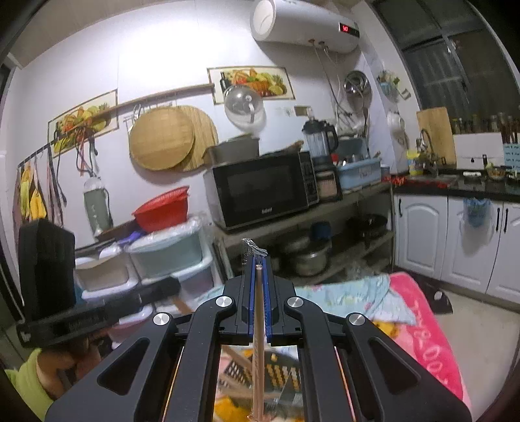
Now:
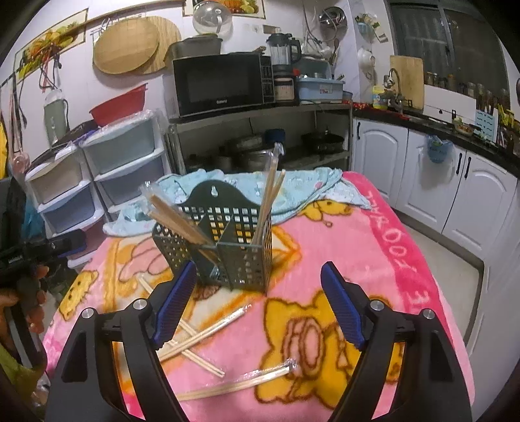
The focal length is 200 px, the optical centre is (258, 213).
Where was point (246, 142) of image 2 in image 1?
[293, 244]
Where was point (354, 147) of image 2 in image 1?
[397, 226]
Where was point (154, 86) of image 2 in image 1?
[196, 187]
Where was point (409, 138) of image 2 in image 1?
[449, 207]
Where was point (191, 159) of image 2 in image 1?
[238, 260]
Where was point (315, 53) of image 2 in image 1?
[349, 131]
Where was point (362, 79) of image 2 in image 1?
[396, 146]
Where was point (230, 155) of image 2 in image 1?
[278, 255]
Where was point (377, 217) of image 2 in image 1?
[420, 333]
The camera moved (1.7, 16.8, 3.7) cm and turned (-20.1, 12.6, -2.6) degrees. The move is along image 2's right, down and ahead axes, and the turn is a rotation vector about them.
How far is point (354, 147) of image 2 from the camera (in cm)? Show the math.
Same point in image 1: (397, 226)
Lens distortion: too large to triangulate
Estimated depth ≈ 130.2 cm
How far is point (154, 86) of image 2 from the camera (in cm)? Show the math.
Same point in image 1: (196, 187)
Lens distortion: too large to triangulate
Estimated depth ≈ 81.6 cm
